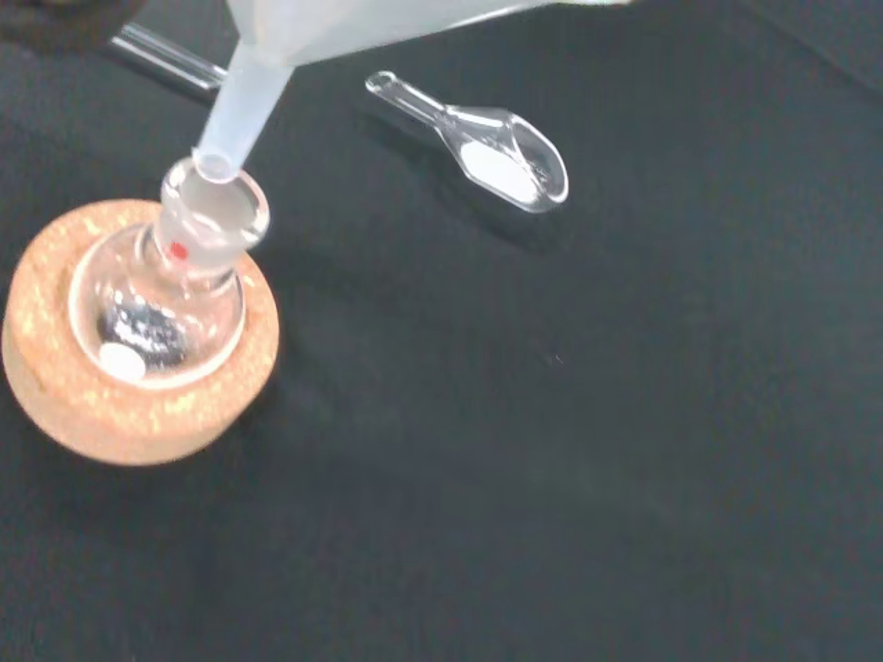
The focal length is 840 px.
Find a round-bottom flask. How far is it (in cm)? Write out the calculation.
Location: (155, 299)
Edges: (87, 252), (242, 293)
Apparent size = √((242 - 87)² + (293 - 252)²) = 160 px
True size ≈ 4.4 cm
Depth = focal length × true size / apparent size = 840 × 4.4 / 160 = 23.1 cm
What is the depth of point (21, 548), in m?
0.238
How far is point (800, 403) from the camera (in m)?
0.449
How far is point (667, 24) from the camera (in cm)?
54.1
